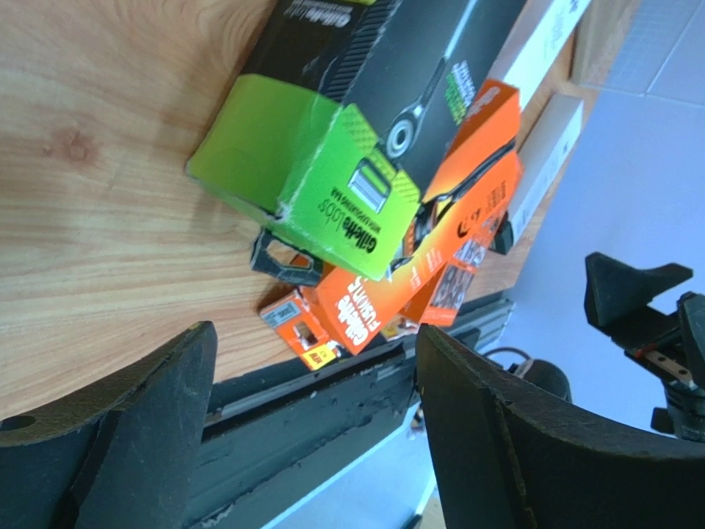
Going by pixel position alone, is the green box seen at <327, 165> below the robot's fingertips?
No.
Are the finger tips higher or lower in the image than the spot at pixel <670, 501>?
In the image, the finger tips appear higher than the spot at pixel <670, 501>.
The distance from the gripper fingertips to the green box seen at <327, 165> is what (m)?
Distance from the claw tips to the green box seen at <327, 165> is estimated at 0.060m.
